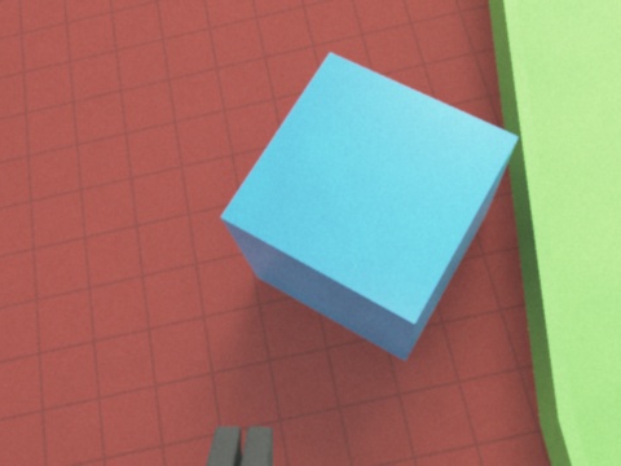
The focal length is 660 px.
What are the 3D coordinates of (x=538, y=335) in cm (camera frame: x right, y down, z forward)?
(6.1, 2.7, 17.7)

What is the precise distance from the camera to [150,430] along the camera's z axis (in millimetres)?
189

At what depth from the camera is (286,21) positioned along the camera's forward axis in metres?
0.23

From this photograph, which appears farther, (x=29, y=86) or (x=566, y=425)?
(x=29, y=86)

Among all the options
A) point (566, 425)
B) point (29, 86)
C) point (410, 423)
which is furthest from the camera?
point (29, 86)

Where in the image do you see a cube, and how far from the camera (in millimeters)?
(368,201), 152 millimeters

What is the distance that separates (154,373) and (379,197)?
0.293 feet

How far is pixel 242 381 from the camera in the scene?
0.19 m

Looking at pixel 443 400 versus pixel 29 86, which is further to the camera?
pixel 29 86

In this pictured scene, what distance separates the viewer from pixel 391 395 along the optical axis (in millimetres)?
186

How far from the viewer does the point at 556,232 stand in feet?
0.64

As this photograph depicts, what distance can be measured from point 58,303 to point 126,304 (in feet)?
0.07

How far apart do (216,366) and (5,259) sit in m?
0.08

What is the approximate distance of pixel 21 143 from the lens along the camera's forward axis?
225mm

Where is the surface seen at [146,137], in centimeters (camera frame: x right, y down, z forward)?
(-5.5, -3.2, 22.1)

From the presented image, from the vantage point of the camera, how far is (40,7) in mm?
245

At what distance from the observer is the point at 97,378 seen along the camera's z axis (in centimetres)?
19.5

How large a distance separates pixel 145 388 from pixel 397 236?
0.303ft
